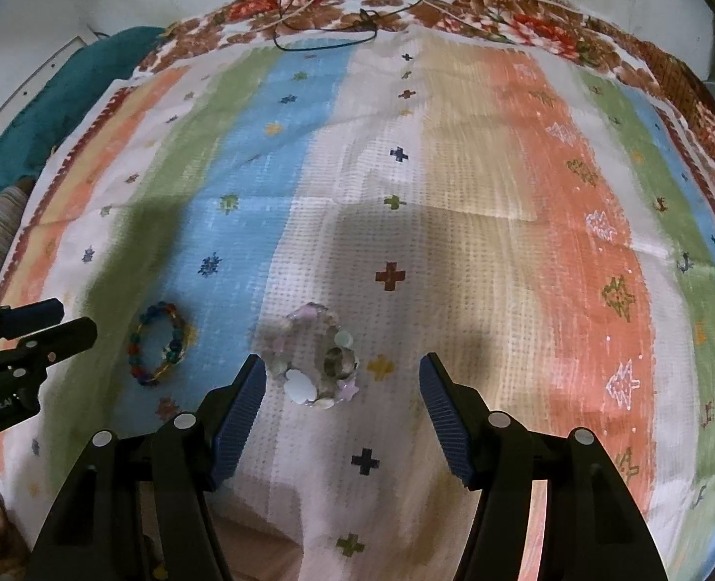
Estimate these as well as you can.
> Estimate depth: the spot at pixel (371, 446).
About 15.7 cm.
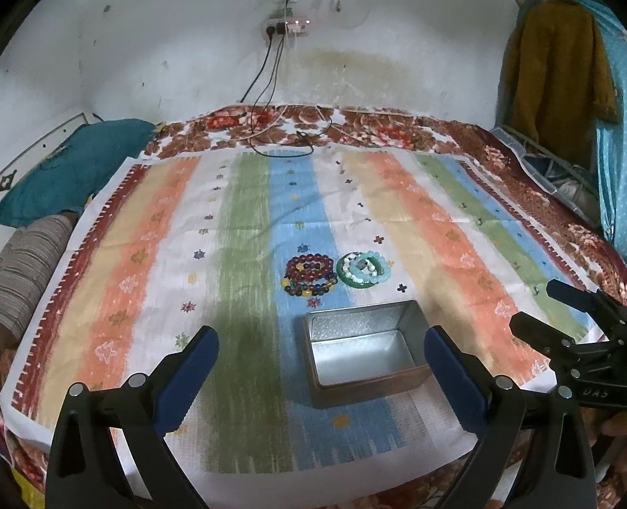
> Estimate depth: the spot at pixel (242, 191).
About 57.2 cm.
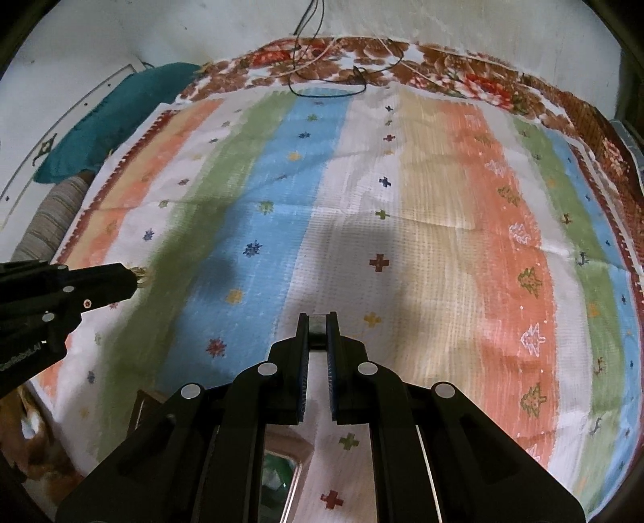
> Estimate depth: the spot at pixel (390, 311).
About 21.8 cm.
